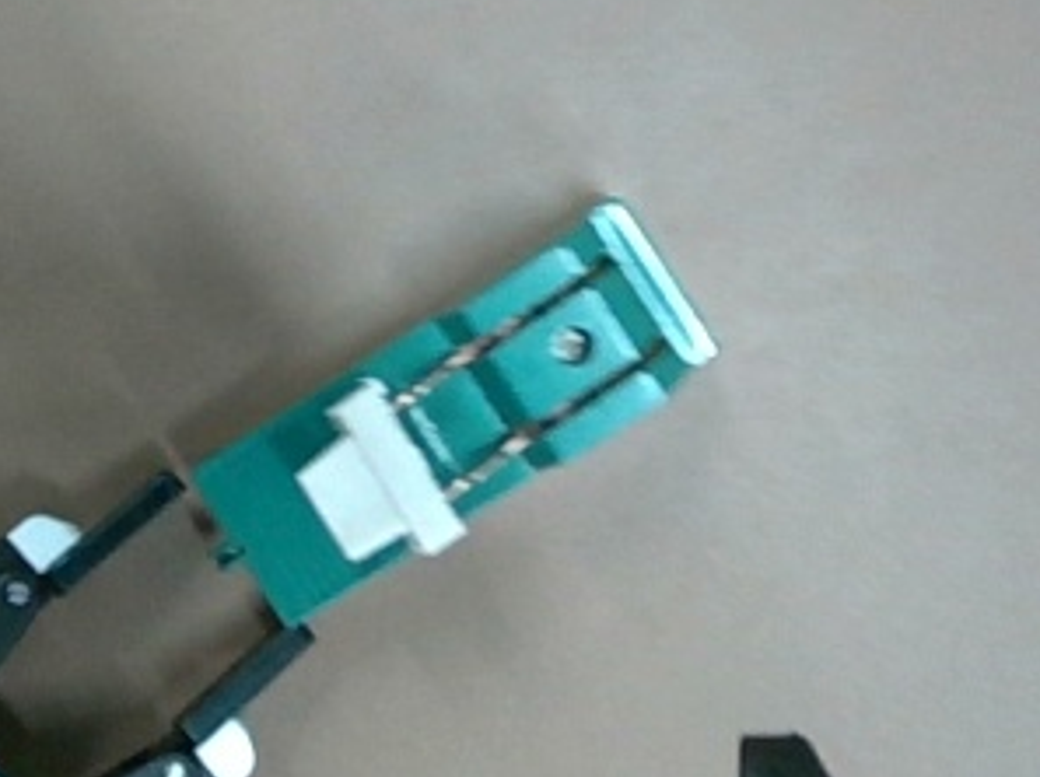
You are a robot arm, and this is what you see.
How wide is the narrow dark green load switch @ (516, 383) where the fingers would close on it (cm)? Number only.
4.1
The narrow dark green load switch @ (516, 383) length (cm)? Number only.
12.0
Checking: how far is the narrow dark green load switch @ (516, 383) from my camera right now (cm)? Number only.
29.0
